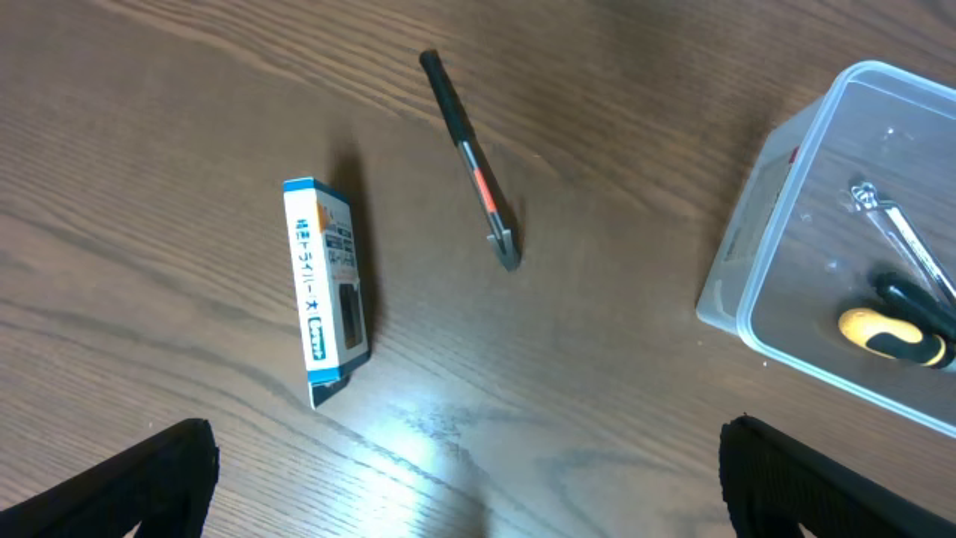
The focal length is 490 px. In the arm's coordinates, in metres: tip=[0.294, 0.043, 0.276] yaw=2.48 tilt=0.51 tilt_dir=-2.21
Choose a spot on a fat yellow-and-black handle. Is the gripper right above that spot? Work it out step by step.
Fat yellow-and-black handle: pixel (885, 335)
Going straight down, the gripper lands at: (484, 330)
Offset right in the picture ≈ 0.284 m
Offset up in the picture ≈ 0.002 m
Picture right, in the arm's axes = (cos(yaw), sin(yaw)) = (cos(2.48), sin(2.48)) = (-0.789, 0.614)
Picture up, in the arm's axes = (-sin(yaw), cos(yaw)) = (-0.614, -0.789)
Move = offset right × picture right + offset up × picture up = 0.284 × (-0.789, 0.614) + 0.002 × (-0.614, -0.789) = (-0.225, 0.173) m
Goal = tip + move = (0.294, 0.043) + (-0.225, 0.173) = (0.069, 0.216) m
Distance to move = √((-0.225)² + 0.173²) = 0.284 m
Lined up (within 0.02 m)? 0.284 ≥ 0.02, so no
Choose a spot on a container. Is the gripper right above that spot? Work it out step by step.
Container: pixel (804, 251)
Going straight down, the gripper lands at: (484, 330)
Offset right in the picture ≈ 0.249 m
Offset up in the picture ≈ 0.064 m
Picture right, in the arm's axes = (cos(yaw), sin(yaw)) = (cos(2.48), sin(2.48)) = (-0.789, 0.614)
Picture up, in the arm's axes = (-sin(yaw), cos(yaw)) = (-0.614, -0.789)
Move = offset right × picture right + offset up × picture up = 0.249 × (-0.789, 0.614) + 0.064 × (-0.614, -0.789) = (-0.236, 0.102) m
Goal = tip + move = (0.294, 0.043) + (-0.236, 0.102) = (0.058, 0.145) m
Distance to move = √((-0.236)² + 0.102²) = 0.257 m
Lined up (within 0.02 m)? 0.257 ≥ 0.02, so no
